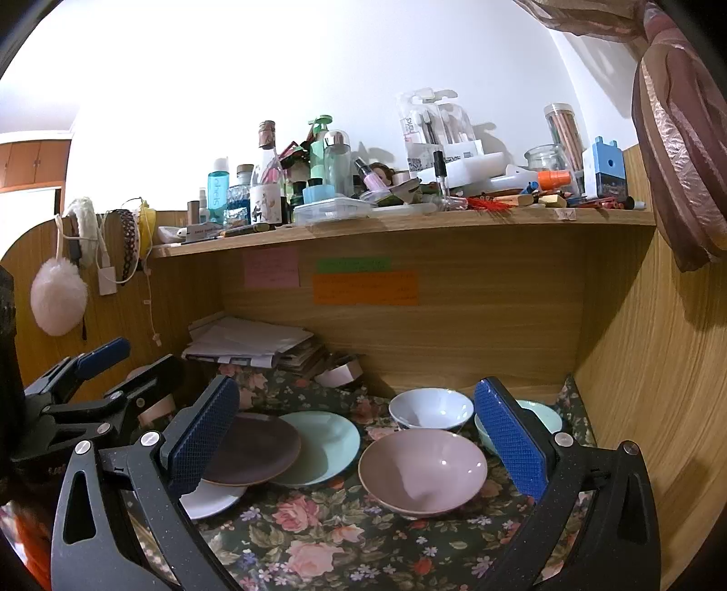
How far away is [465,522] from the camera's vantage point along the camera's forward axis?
0.750ft

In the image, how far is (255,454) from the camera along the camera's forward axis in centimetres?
37.2

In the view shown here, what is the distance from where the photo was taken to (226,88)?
1.725 feet

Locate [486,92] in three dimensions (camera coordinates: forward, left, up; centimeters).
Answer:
(36.2, -23.6, 37.8)

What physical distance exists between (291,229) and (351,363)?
11.73 inches

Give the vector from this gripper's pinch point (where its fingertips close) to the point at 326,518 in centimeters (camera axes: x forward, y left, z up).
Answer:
(13.5, 3.7, -22.6)

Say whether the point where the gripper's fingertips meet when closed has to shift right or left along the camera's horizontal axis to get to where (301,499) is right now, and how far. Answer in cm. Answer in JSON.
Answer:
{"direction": "left", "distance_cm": 7.1}

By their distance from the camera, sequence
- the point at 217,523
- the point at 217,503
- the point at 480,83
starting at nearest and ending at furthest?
1. the point at 217,523
2. the point at 217,503
3. the point at 480,83

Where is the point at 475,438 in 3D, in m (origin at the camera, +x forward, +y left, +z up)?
(0.390, -0.195, -0.225)

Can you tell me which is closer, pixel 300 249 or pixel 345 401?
pixel 345 401

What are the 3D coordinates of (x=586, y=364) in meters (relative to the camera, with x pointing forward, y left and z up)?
(0.344, -0.387, -0.107)

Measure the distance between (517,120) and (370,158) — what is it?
0.29 m

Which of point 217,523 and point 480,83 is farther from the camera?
point 480,83

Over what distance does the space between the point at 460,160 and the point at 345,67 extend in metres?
0.39

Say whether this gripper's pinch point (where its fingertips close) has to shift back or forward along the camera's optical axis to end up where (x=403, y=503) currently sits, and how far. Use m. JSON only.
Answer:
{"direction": "forward", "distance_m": 0.144}

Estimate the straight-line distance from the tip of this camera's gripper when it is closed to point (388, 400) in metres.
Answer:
0.39

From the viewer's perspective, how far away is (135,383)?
0.331ft

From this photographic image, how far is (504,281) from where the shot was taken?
1.393 feet

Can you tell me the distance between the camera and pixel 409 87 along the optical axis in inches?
16.02

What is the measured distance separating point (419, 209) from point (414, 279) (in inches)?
9.34

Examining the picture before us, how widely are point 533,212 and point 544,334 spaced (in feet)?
0.99

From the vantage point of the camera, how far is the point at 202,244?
348mm

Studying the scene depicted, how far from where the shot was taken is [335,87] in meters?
0.45

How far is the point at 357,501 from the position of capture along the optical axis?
0.945ft

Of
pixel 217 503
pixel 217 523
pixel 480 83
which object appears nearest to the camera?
pixel 217 523

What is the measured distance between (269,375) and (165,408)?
0.21m

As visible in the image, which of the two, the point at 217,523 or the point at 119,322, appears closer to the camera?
the point at 217,523
